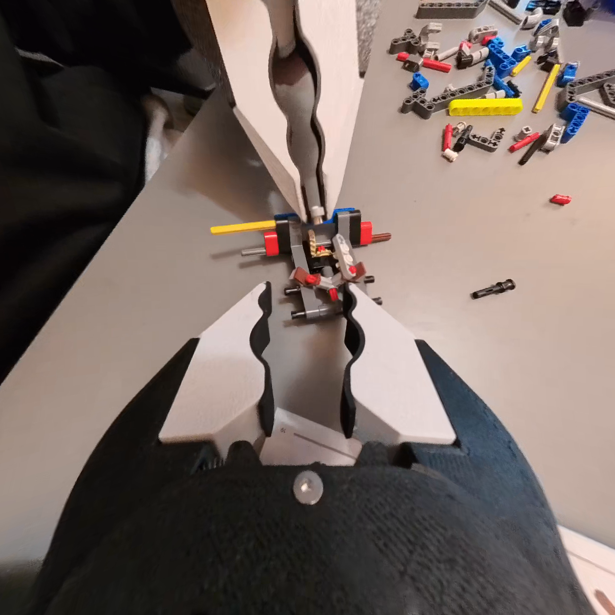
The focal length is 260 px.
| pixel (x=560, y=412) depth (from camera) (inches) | 6 |
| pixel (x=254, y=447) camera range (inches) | 6 |
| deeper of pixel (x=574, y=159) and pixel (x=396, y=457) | pixel (x=574, y=159) |
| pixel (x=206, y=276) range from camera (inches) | 7 |
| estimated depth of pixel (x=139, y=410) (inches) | 3 |
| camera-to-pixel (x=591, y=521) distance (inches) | 5 |
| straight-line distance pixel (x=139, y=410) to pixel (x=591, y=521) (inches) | 8 |
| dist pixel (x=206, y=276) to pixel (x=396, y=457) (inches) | 6 |
